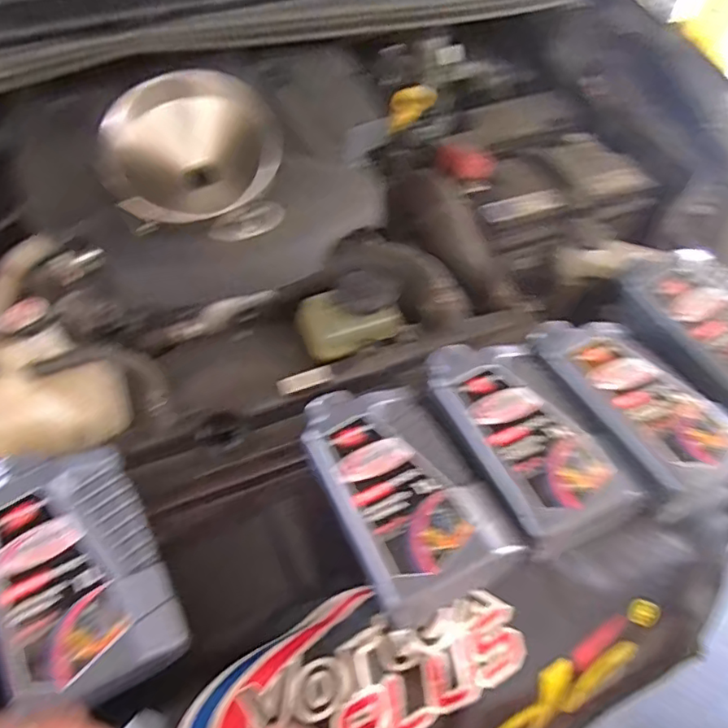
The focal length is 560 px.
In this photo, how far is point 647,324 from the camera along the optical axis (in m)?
0.599

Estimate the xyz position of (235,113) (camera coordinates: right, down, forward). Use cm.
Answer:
(-15.1, -29.4, 67.2)

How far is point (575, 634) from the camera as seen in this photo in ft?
1.568

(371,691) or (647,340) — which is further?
(647,340)

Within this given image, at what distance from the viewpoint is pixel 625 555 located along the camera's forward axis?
49.4cm

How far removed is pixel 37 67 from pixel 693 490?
86.6 cm

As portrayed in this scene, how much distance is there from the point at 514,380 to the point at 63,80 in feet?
2.252

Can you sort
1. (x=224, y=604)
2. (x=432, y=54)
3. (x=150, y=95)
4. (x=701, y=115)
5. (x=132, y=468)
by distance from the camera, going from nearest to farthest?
1. (x=224, y=604)
2. (x=132, y=468)
3. (x=150, y=95)
4. (x=701, y=115)
5. (x=432, y=54)

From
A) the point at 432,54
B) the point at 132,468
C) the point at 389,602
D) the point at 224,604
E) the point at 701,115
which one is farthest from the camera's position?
the point at 432,54

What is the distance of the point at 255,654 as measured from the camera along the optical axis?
44.7cm

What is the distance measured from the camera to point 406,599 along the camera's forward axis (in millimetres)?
414

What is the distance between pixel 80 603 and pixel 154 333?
0.383 metres

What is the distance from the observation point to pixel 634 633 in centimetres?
50.2

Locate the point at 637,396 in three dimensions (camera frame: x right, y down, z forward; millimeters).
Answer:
(255, 30, 513)

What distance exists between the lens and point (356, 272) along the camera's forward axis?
0.678 m

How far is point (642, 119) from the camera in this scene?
2.961ft

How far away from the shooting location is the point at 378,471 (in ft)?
1.578

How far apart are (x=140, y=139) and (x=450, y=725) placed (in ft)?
2.206

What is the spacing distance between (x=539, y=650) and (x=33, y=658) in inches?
15.50

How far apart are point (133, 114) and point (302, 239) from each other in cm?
22.9

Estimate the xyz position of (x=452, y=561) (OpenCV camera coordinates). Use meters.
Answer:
(0.068, 0.152, 0.423)

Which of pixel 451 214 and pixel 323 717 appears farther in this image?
pixel 451 214

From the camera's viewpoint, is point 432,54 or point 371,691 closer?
point 371,691
